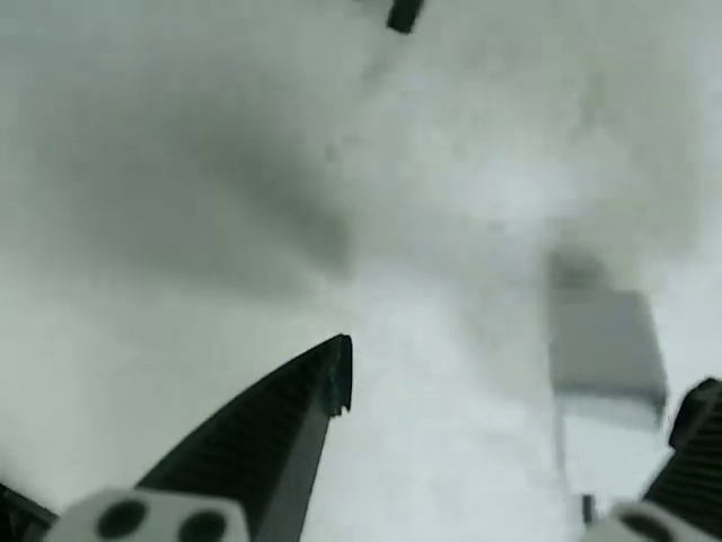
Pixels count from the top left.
How far into the scene is the spot at pixel <617, 270>, counting from the camera?
=> Maybe 148 mm.
The spot at pixel <527, 387> and the spot at pixel <210, 176>: which of them is farther from the lens?
=> The spot at pixel <527, 387>, I'd say.
Checking: how far is the spot at pixel <426, 79> from my camera right now?
=> It's 119 mm away.
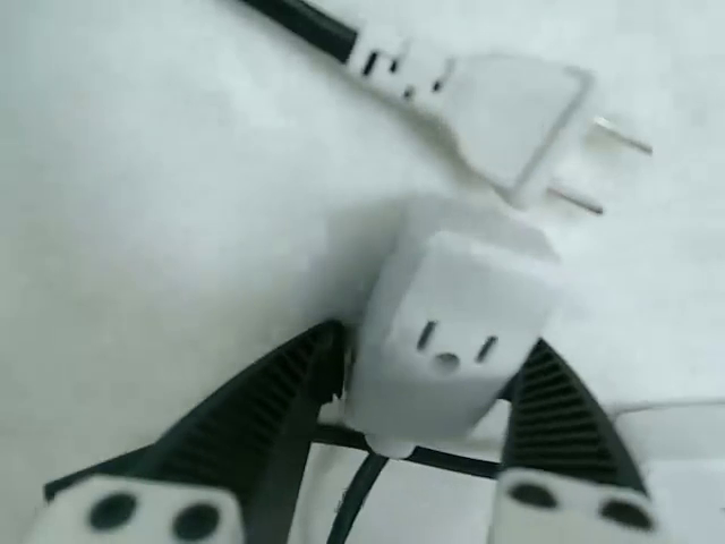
How far into the scene is the plug near <515, 108>, counting from the camera?
=> Maybe 80 mm.
The spot at pixel <91, 519> and the spot at pixel <275, 151>: which of them is farther from the lens?
=> The spot at pixel <275, 151>, I'd say.
Checking: how far is the spot at pixel <688, 473> from my camera right now?
=> It's 136 mm away.
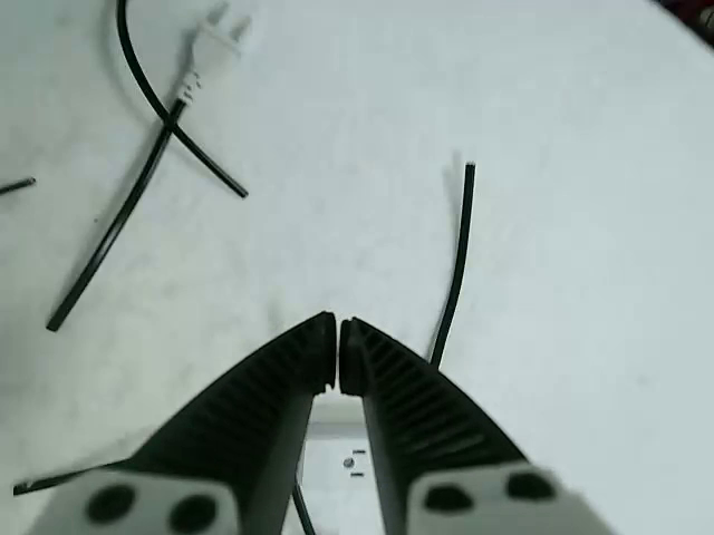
How far into the scene is the spot at pixel <340, 421>, counting from the camera?
=> Maybe 273 mm.
Checking: how far is the spot at pixel <455, 140> from my camera right now?
=> It's 283 mm away.
